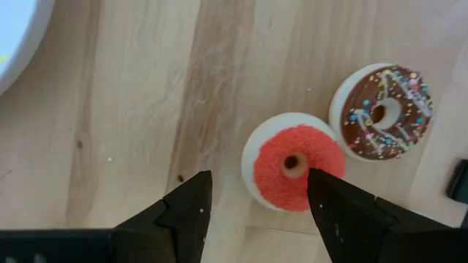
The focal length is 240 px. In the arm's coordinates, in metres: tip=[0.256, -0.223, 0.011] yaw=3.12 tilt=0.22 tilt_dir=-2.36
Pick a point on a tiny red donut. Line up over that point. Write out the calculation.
Tiny red donut: at (293, 162)
Where the gripper would land: (256, 173)
Gap right in the image ≈ 0.017 m
Gap up in the image ≈ 0.004 m
Image right, in the arm's axes = (cos(yaw), sin(yaw)) = (cos(3.12), sin(3.12)) = (-1.000, 0.022)
Image up, in the arm's axes = (-sin(yaw), cos(yaw)) = (-0.022, -1.000)
Move = gap right · image right + gap up · image up = 0.017 · (-1.000, 0.022) + 0.004 · (-0.022, -1.000) = (-0.017, -0.004) m
New position = tip + move = (0.256, -0.223) + (-0.017, -0.004) = (0.239, -0.227) m
Length of the move = √((-0.017)² + (-0.004)²) = 0.017 m
Lined up before moving (within 0.02 m)? 0.017 < 0.02, so yes
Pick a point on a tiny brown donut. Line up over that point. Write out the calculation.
Tiny brown donut: at (380, 112)
Where the gripper would land: (256, 173)
Gap right in the image ≈ 0.066 m
Gap up in the image ≈ 0.026 m
Image right, in the arm's axes = (cos(yaw), sin(yaw)) = (cos(3.12), sin(3.12)) = (-1.000, 0.022)
Image up, in the arm's axes = (-sin(yaw), cos(yaw)) = (-0.022, -1.000)
Move = gap right · image right + gap up · image up = 0.066 · (-1.000, 0.022) + 0.026 · (-0.022, -1.000) = (-0.067, -0.025) m
New position = tip + move = (0.256, -0.223) + (-0.067, -0.025) = (0.189, -0.248) m
Length of the move = √((-0.067)² + (-0.025)²) = 0.072 m
Lined up before moving (within 0.02 m)? 0.072 ≥ 0.02, so no
